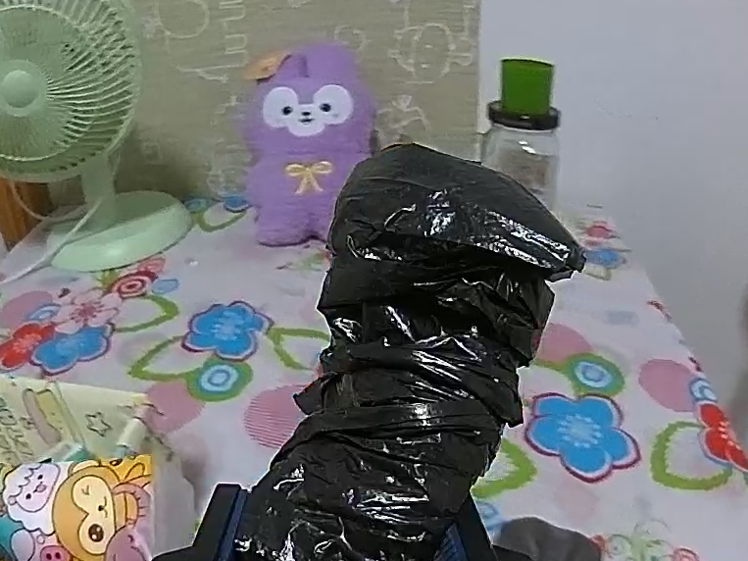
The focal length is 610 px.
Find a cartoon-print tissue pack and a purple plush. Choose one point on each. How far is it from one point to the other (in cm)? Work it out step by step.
Cartoon-print tissue pack: pixel (41, 542), depth ~ 11.7 cm
Purple plush: pixel (308, 122), depth ~ 57.4 cm
Gap in the image plane ~ 27.2 cm
Depth gap = 57.4 - 11.7 = 45.7 cm
Distance = sqrt(gap in the image plane**2 + depth gap**2) = sqrt(27.2**2 + 45.7**2) = 53.2 cm
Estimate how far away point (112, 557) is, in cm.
11.6
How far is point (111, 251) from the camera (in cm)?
59.5
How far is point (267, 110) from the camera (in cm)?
58.7
